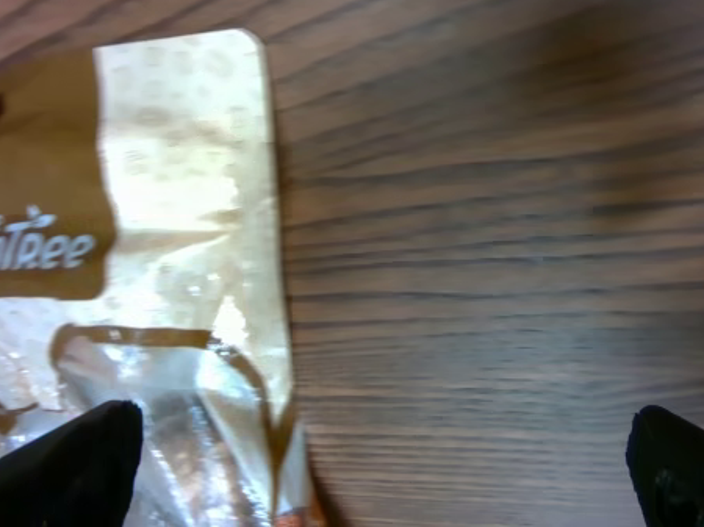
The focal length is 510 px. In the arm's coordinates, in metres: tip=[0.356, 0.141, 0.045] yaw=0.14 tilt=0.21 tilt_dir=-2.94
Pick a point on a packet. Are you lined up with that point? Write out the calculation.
Packet: at (88, 271)
Where the gripper would land: (428, 290)
Offset right in the picture ≈ -0.093 m
Offset up in the picture ≈ 0.003 m
Picture right, in the arm's axes = (cos(yaw), sin(yaw)) = (cos(0.14), sin(0.14)) = (0.990, 0.140)
Picture up, in the arm's axes = (-sin(yaw), cos(yaw)) = (-0.140, 0.990)
Move = offset right · picture right + offset up · picture up = -0.093 · (0.990, 0.140) + 0.003 · (-0.140, 0.990) = (-0.092, -0.010) m
New position = tip + move = (0.356, 0.141) + (-0.092, -0.010) = (0.264, 0.131) m
Length of the move = √((-0.092)² + (-0.010)²) = 0.093 m
Lined up (within 0.02 m)? 0.093 ≥ 0.02, so no
